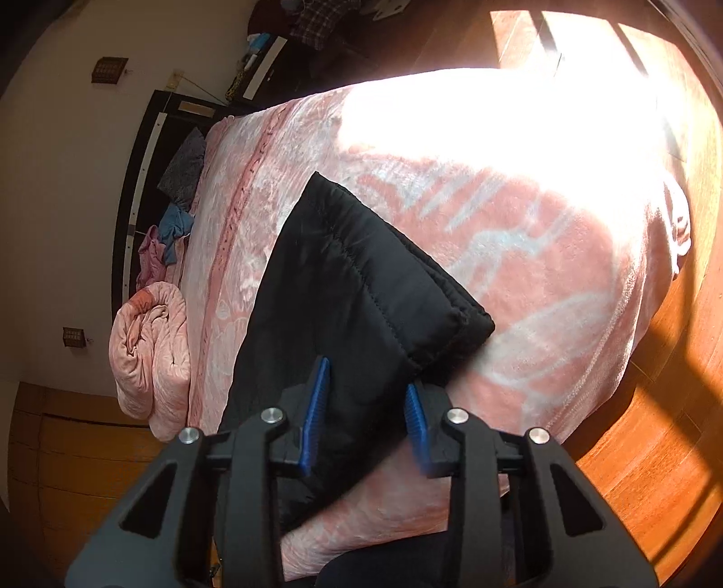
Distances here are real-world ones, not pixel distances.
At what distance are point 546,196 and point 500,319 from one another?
66 mm

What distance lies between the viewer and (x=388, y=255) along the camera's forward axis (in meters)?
0.13

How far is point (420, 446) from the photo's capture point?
0.07 metres

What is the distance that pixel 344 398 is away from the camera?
131 mm

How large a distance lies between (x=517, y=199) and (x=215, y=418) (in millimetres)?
662

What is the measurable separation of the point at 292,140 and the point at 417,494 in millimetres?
450

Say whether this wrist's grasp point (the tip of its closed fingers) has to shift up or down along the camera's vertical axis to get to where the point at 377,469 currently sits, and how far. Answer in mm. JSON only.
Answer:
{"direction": "down", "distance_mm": 76}

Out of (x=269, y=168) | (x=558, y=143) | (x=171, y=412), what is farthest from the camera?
(x=171, y=412)

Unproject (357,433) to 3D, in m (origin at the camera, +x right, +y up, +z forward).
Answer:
(-0.003, -0.067, 0.125)

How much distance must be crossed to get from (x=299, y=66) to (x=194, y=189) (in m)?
0.94

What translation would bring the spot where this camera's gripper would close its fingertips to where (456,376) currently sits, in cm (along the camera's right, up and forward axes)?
(4.6, -0.4, 0.1)

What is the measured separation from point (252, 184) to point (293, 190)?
0.21 m

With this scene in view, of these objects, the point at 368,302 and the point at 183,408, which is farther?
the point at 183,408

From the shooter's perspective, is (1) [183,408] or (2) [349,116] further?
(1) [183,408]

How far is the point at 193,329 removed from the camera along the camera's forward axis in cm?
84.2

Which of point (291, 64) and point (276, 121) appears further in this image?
point (291, 64)

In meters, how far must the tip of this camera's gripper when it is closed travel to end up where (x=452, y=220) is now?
0.09

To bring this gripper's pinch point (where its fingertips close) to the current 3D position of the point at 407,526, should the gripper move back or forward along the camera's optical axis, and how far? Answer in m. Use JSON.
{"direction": "forward", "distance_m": 0.025}

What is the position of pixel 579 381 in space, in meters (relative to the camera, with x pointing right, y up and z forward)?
(0.114, -0.045, 0.109)

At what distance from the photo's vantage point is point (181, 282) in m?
1.36

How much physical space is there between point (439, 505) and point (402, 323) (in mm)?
129

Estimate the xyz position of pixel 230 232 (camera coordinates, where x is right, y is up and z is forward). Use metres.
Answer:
(-0.275, 0.133, 0.521)

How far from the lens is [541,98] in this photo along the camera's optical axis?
112 mm

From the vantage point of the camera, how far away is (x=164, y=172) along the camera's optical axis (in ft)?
4.41

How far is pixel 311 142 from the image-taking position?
1.037 ft

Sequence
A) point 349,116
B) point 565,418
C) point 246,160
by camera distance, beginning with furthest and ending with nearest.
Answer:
point 246,160 → point 349,116 → point 565,418

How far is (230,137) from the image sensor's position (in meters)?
0.91
